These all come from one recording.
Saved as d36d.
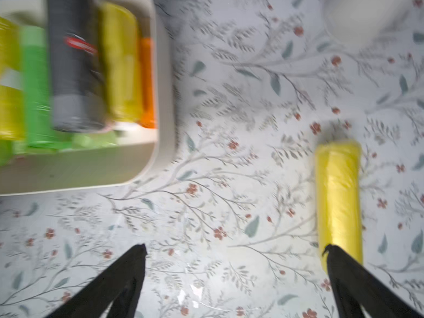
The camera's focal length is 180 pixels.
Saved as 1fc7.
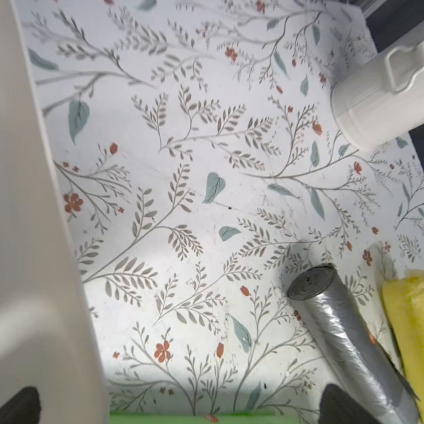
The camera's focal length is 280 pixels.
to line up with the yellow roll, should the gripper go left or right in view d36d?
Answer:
right
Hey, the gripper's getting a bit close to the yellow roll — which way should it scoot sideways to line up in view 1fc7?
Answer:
right
